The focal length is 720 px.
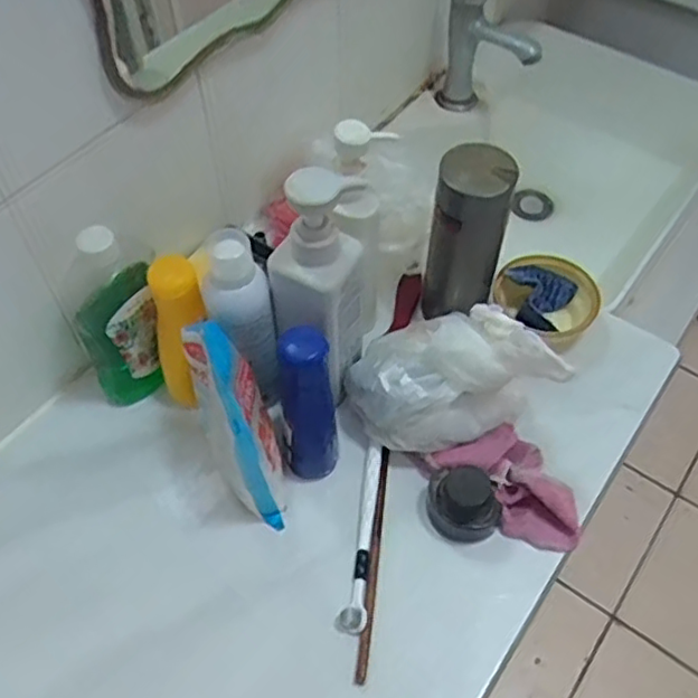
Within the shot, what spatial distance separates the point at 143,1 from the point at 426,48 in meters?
1.63

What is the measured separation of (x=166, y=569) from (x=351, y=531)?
16.1cm

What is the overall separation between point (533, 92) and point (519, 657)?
994 mm

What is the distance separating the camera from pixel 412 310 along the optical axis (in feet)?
2.42

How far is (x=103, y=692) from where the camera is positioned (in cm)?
57.4

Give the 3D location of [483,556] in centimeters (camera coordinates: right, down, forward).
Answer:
(11.0, 16.9, 58.9)

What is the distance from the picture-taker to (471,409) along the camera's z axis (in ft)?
2.01

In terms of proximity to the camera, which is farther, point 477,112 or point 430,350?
point 477,112

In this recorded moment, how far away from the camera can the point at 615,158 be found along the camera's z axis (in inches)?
43.66

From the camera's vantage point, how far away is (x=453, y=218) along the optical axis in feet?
2.01

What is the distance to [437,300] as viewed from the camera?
701 mm

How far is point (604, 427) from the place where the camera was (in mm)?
674

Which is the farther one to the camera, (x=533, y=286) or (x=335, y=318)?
(x=533, y=286)

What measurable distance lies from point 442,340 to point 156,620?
1.090 feet

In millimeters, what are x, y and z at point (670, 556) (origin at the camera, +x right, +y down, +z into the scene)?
(664, 428, 1491)

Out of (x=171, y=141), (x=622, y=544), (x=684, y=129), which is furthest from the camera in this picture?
(x=622, y=544)

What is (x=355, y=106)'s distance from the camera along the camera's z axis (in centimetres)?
86.5

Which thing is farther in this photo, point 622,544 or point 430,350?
point 622,544

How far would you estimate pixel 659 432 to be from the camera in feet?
5.32

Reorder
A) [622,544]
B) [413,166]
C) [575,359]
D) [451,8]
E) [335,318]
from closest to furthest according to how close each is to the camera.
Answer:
1. [335,318]
2. [575,359]
3. [413,166]
4. [451,8]
5. [622,544]

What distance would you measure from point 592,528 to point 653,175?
0.78 meters

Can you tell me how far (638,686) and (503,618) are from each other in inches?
37.20

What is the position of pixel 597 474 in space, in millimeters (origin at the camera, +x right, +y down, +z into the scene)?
(233, 118, 675)
